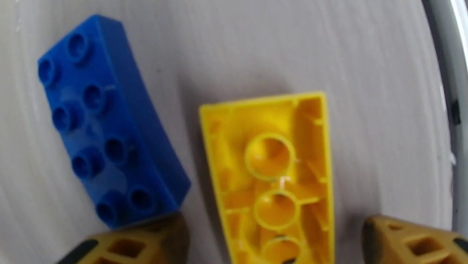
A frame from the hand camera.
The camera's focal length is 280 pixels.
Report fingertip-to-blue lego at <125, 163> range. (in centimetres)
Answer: 5.7
